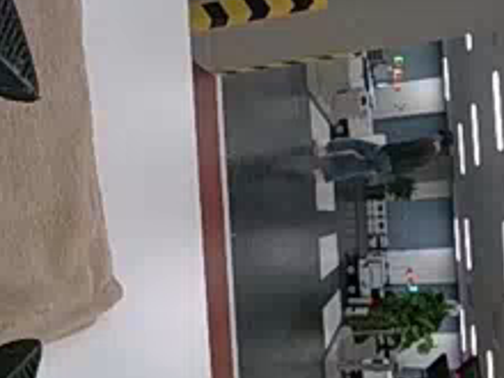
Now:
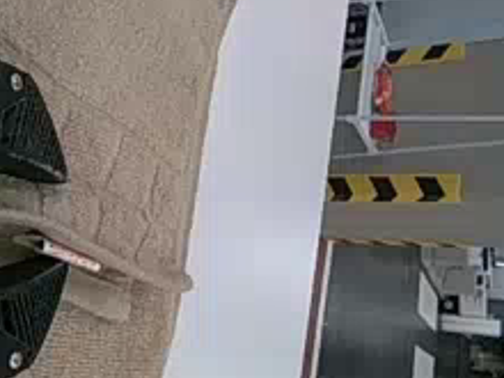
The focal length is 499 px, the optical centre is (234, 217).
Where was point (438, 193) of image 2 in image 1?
[307, 0]
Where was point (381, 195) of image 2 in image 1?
[255, 14]
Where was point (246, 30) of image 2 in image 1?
out of view
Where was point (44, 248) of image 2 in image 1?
out of view
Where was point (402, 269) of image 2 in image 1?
[291, 100]
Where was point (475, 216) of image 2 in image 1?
[343, 20]
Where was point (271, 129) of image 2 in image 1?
out of view
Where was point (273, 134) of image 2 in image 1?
out of view
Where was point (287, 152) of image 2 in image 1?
out of view
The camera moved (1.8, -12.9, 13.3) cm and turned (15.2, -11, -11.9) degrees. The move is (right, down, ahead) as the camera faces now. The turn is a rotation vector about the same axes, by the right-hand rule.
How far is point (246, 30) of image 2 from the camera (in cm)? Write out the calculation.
Same point in image 1: out of view, so can't triangulate
Depth ≈ 35.3 cm
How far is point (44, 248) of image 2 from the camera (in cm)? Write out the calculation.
Same point in image 1: out of view, so can't triangulate
Depth ≈ 18.3 cm
